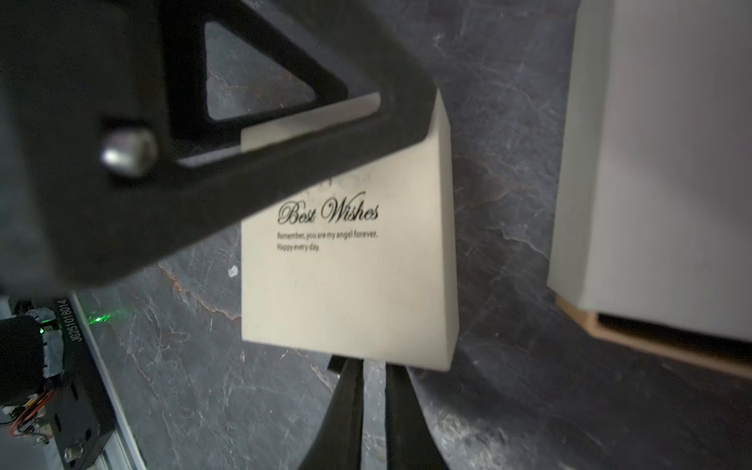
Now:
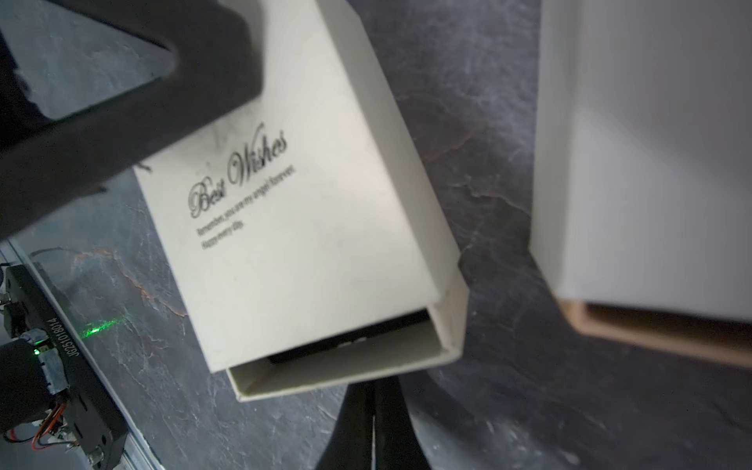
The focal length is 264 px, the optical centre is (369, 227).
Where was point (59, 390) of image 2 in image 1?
[52, 374]
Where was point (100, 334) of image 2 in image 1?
[112, 321]
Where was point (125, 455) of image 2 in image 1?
[102, 456]
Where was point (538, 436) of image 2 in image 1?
[544, 450]
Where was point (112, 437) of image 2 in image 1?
[99, 432]
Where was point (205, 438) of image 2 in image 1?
[207, 440]
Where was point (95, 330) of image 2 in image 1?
[107, 317]
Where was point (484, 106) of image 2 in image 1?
[519, 173]
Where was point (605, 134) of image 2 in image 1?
[614, 205]
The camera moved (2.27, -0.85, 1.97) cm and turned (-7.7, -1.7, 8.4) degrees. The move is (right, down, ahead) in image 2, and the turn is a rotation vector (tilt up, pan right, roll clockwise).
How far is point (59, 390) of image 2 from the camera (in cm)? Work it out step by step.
Match in image 1: (52, 374)
Lens distortion: small, but non-square pixels can throw off triangulation
Depth: about 22.0 cm
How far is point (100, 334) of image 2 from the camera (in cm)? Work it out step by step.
Match in image 1: (112, 321)
Lens distortion: small
Corrected for the turn = (112, 321) rotated by (7.7, 1.7, -8.4) degrees = (150, 314)
Shift in x = 150 - 100 = 50 px
Pixels from centre = 150 - 369 = -219 px
Depth = (focal length * move right - pixels from centre * move ahead) / shift = (264 * 2.27 - (-219) * 1.97) / 50 = (599.28 - (-431.43)) / 50 = 1030.71 / 50 = 20.6 cm
